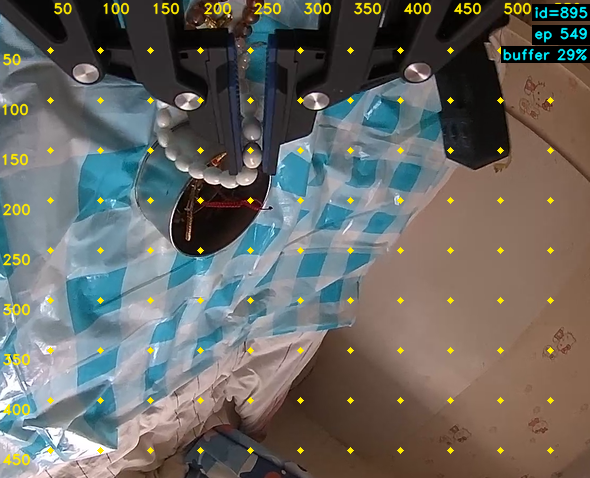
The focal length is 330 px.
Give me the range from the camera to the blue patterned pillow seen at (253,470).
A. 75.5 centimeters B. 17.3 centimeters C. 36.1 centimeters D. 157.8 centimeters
A
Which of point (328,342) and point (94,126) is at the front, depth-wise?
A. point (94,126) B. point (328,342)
A
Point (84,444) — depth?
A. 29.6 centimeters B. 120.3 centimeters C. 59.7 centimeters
A
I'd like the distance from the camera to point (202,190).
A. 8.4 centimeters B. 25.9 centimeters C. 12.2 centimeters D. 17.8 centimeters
B
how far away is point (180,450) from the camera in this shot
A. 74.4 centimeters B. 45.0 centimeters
A
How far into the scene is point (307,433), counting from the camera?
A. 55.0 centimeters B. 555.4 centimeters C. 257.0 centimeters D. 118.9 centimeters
D
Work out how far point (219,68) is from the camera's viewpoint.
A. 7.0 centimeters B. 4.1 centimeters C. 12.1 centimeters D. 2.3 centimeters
A
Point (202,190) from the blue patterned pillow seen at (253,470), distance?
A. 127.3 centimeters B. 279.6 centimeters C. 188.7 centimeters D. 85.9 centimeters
D
